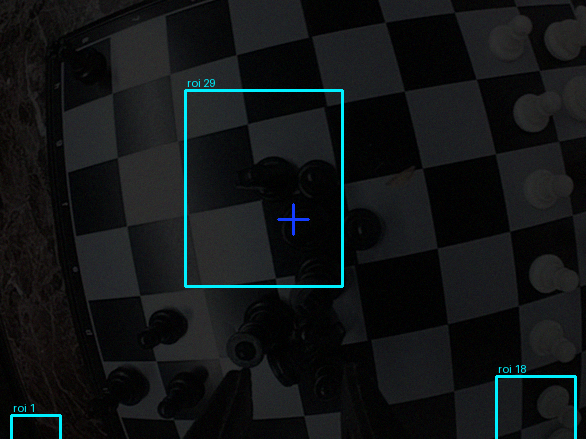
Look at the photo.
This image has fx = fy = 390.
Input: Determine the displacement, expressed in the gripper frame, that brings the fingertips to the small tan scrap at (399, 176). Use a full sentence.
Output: My fingers reach the small tan scrap at (399, 176) once I move 3.9 centimetres to the right, 2.9 centimetres up and 7.1 centimetres forward.
